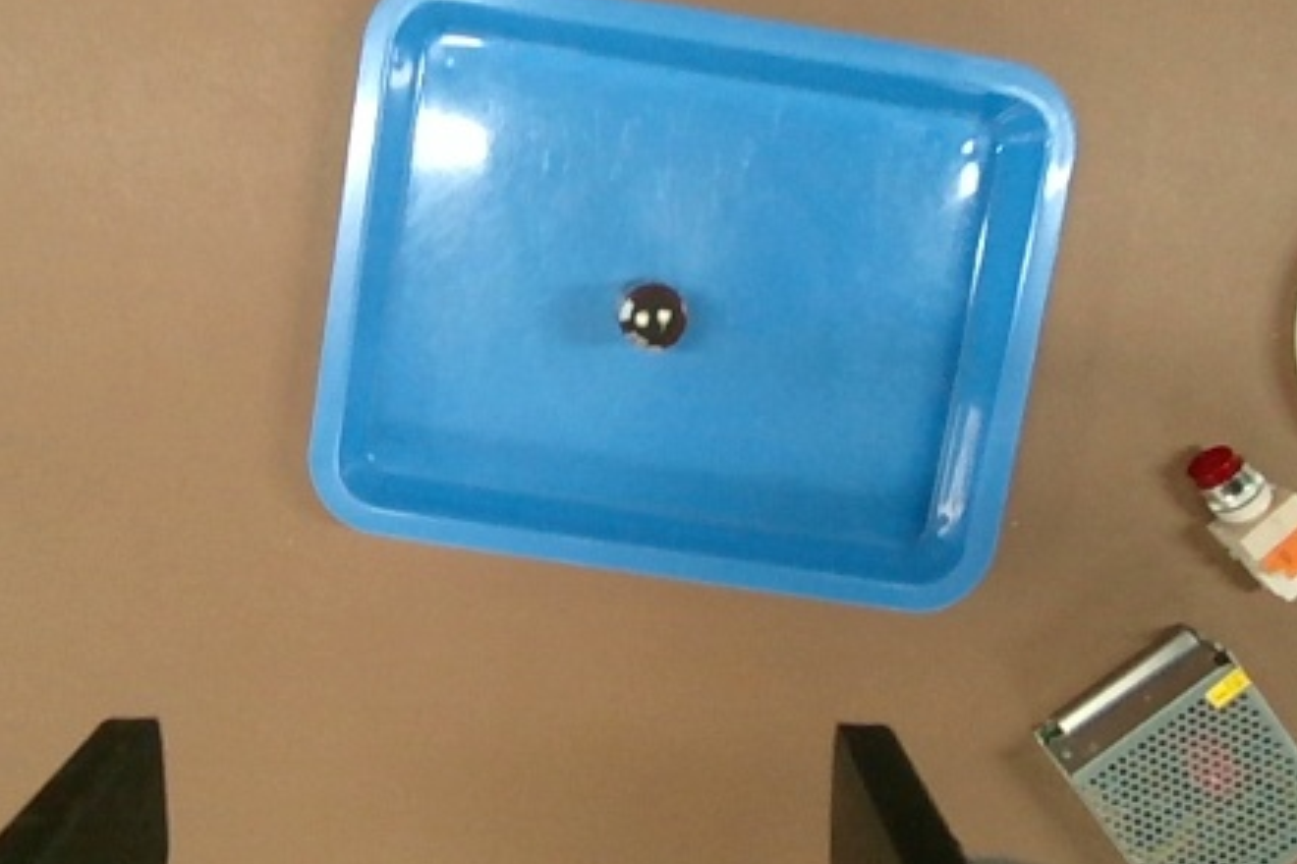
**Would the blue tray make it through a 60 cm-wide passage? True or false?**
true

**For the log: distance between the capacitor at x=649, y=316 and the blue tray at x=446, y=228? No need to be exact.**
Close to 11 cm.

